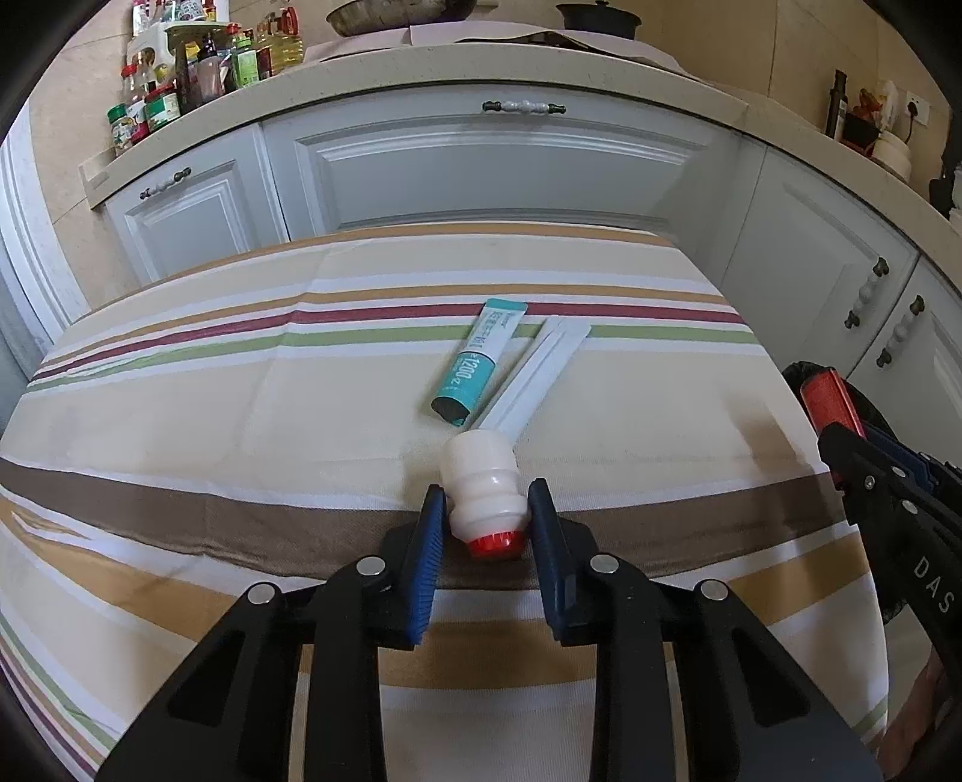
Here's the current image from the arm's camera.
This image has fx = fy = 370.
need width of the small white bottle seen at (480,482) I'd estimate 2 centimetres.
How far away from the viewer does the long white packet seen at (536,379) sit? 15 centimetres or so.
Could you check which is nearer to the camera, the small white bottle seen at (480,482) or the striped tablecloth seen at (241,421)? The small white bottle is in front.
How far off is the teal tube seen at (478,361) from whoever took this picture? The teal tube seen at (478,361) sits about 16 centimetres away.
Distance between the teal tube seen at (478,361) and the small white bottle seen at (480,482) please It's about 6 centimetres.
